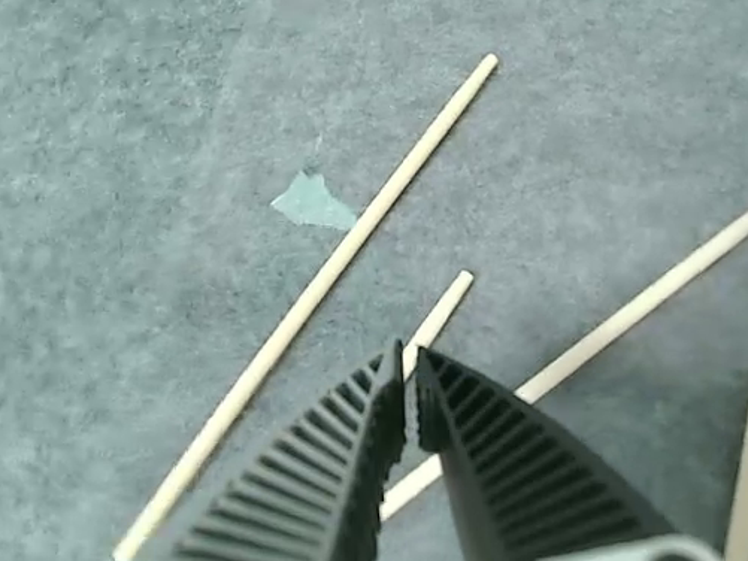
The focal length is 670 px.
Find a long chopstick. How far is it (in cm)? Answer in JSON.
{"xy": [329, 281], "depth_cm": 20.9}
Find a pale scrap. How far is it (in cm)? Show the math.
Pixel: (314, 205)
Opposite edges: (301, 225), (332, 192)
Apparent size = √((332 − 301)² + (225 − 192)²) = 45 px
Physical size ≈ 1.5 cm
Depth = focal length × physical size / apparent size = 670 × 1.5 / 45 = 22.3 cm
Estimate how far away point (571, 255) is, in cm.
20.2
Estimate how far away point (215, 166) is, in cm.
23.2
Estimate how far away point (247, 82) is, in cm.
24.3
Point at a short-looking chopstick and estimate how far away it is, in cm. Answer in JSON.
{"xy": [444, 303], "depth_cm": 20.1}
